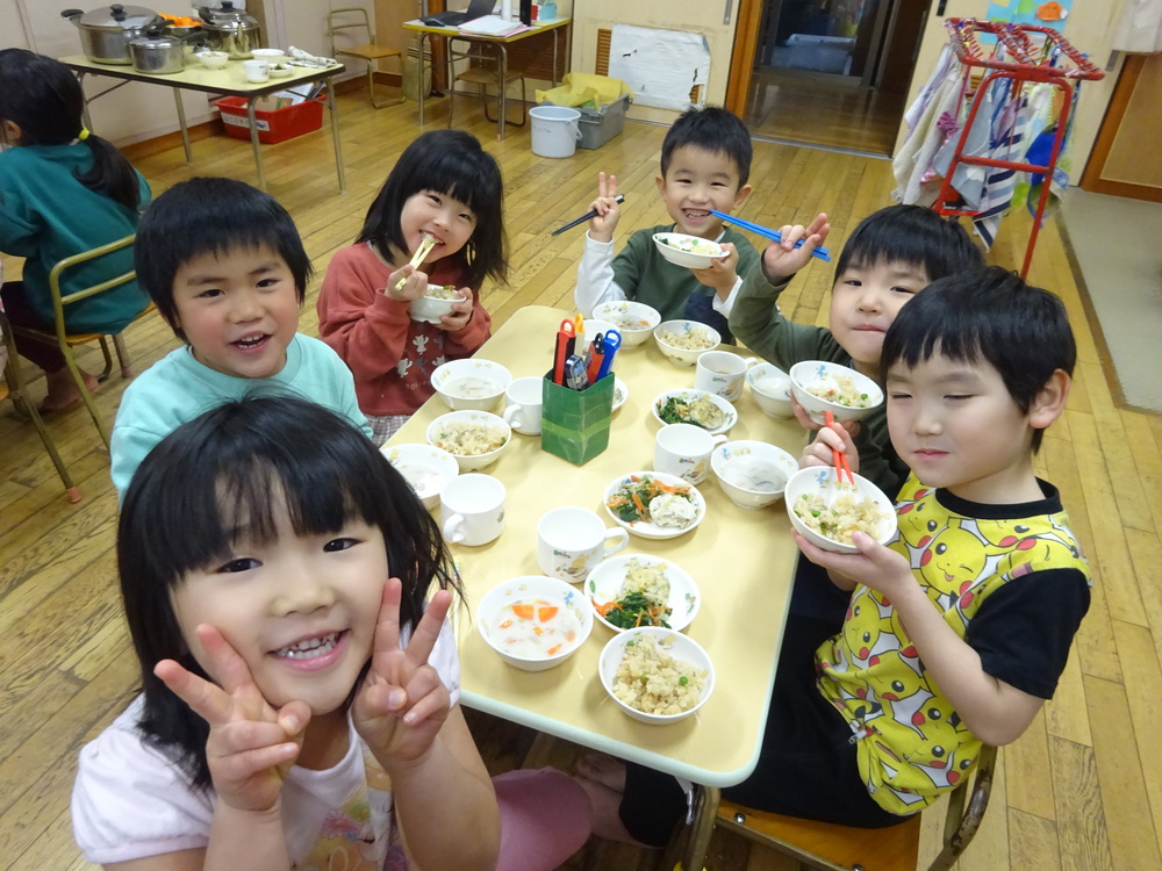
In reality, the bowl with rice and peas near <657, 674> is 107 mm wide.
Edge to edge, the white paper on wall spans 434 mm.
Looking at the blue chopstick near <768, 234> and the white paper on wall, the camera sits closer to the blue chopstick.
In real life, the white bowl of rice near <837, 509> is about 120 mm long.
